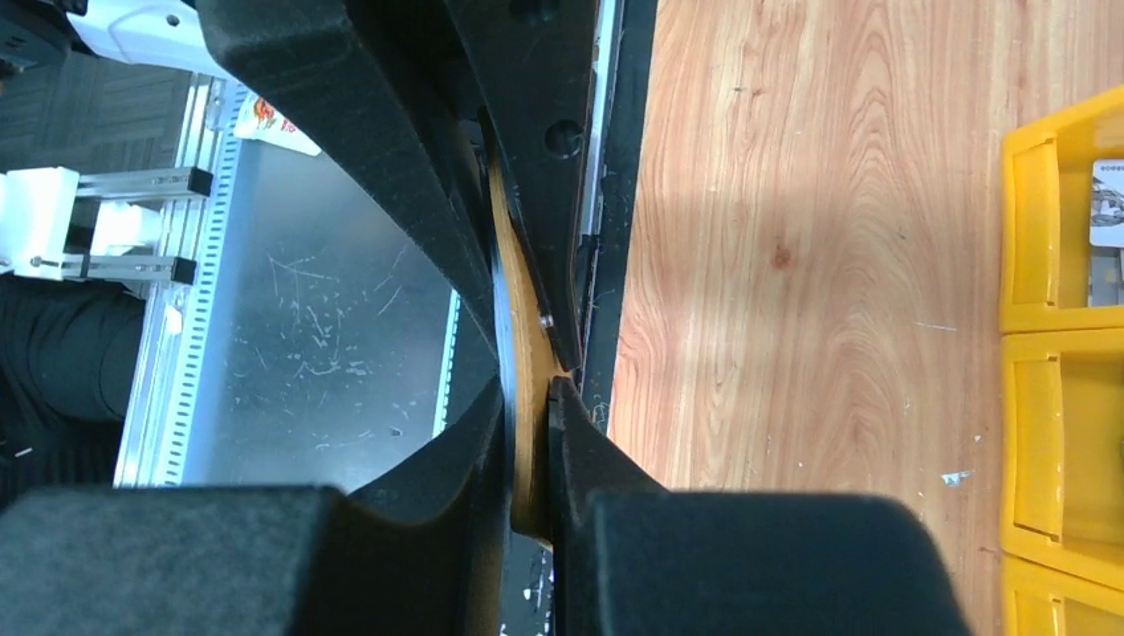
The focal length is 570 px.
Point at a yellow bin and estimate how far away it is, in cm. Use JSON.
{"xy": [1051, 151], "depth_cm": 31.3}
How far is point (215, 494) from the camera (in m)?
0.034
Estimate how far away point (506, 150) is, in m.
0.111
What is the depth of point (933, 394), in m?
0.356
